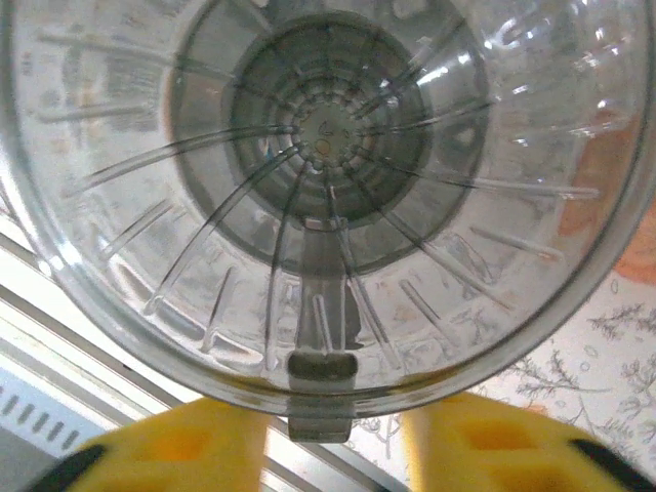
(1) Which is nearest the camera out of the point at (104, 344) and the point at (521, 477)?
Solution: The point at (521, 477)
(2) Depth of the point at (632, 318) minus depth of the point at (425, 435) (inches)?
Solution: 7.0 inches
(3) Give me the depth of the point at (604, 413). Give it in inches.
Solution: 10.7 inches
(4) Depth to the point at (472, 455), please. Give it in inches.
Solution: 2.4 inches
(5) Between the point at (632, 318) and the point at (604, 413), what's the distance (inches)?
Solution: 2.8 inches
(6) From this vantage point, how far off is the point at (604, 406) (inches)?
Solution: 10.6 inches
